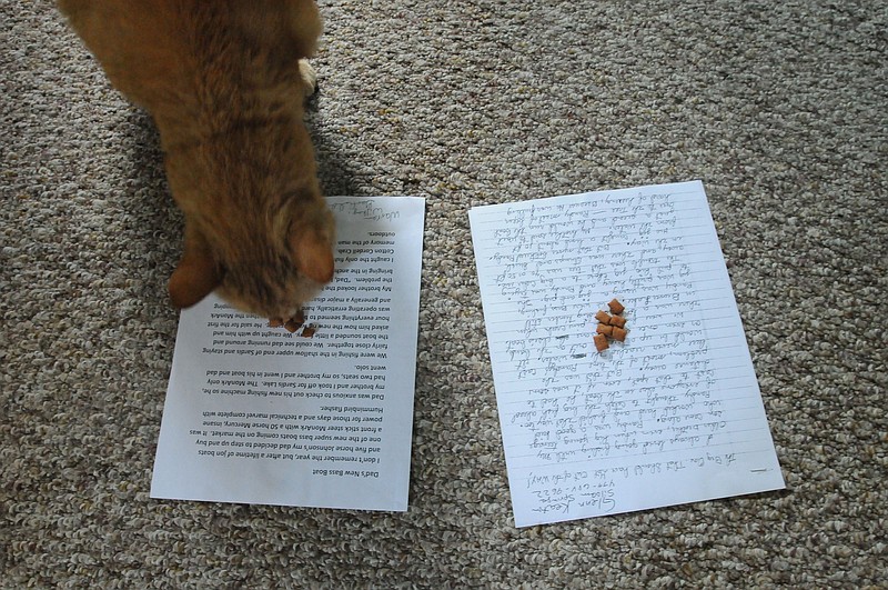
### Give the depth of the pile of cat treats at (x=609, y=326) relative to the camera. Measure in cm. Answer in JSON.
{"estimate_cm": 68.5}

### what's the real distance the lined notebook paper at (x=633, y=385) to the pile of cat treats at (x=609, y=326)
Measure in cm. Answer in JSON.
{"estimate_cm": 5.3}

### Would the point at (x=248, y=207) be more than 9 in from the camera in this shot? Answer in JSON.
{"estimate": true}

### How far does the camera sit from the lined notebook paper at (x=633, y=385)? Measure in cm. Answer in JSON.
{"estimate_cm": 67.4}

